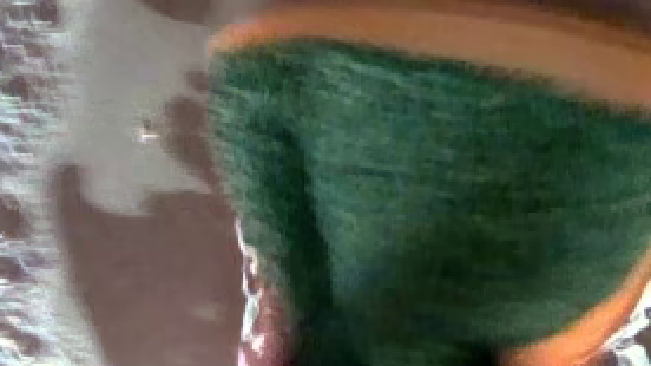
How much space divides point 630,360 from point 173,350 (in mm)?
60

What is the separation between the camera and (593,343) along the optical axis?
94 mm

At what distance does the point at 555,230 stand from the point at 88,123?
0.061m

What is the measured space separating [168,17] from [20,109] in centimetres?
2.5

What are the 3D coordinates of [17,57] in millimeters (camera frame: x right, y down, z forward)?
(-40, -17, 104)

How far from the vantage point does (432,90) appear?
0.084 meters

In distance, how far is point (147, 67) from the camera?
9.9 cm

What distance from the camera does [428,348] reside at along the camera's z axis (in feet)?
0.291

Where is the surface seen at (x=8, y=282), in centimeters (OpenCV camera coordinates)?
(-4.4, 1.4, 11.3)

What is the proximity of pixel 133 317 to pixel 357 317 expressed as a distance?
0.115ft

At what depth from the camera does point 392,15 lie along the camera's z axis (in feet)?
0.285

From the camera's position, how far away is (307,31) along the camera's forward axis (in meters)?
0.089

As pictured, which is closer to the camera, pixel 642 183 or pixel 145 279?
pixel 642 183

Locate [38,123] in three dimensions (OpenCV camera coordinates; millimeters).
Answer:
(-38, -8, 106)

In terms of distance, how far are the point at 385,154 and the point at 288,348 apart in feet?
0.086

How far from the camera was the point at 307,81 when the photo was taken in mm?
89

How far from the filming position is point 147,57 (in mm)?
99

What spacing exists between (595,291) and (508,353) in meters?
0.013

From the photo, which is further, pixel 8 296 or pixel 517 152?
pixel 8 296

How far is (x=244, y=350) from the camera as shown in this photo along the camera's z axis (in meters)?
0.105

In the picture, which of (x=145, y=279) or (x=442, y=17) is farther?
(x=145, y=279)
